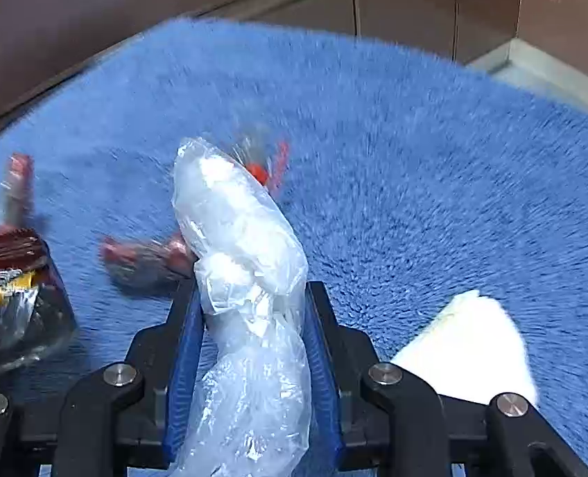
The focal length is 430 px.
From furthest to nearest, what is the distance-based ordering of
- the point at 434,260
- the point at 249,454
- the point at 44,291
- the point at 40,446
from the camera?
the point at 434,260 > the point at 44,291 > the point at 249,454 > the point at 40,446

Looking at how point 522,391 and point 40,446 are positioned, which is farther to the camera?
point 522,391

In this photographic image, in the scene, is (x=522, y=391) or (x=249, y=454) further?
(x=522, y=391)

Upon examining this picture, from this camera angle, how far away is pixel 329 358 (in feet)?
0.287

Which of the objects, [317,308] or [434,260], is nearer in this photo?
[317,308]

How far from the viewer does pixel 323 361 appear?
0.089 meters

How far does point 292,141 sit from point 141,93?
0.468ft

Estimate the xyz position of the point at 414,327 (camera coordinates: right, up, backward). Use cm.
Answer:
(4.9, -3.6, -16.6)

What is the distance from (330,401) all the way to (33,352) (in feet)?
0.378

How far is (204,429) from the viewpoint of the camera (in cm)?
9.1

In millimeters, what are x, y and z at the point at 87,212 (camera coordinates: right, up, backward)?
(-120, 13, -229)

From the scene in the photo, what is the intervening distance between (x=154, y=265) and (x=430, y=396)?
13.6cm

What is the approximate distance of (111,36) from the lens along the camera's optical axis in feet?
1.407

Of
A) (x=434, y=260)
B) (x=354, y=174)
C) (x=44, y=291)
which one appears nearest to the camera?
(x=44, y=291)

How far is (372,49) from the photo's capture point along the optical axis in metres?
0.283

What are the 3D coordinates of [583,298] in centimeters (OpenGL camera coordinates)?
(12.9, -3.0, -15.8)

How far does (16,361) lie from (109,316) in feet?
0.195

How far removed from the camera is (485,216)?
0.628 feet

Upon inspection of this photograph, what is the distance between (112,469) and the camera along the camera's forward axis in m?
0.056

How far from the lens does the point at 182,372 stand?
0.086 meters

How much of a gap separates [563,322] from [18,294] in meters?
0.209

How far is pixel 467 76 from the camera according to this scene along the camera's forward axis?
25.3cm
